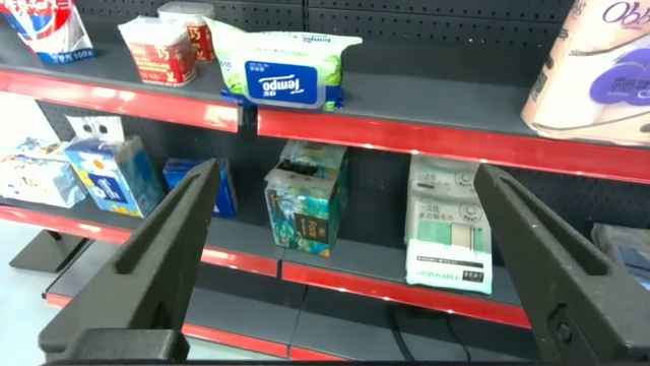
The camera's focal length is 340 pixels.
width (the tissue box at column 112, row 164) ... 14.6 centimeters
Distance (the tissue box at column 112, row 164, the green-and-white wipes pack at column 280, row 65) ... 49.5 centimeters
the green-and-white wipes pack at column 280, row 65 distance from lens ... 42.2 centimeters
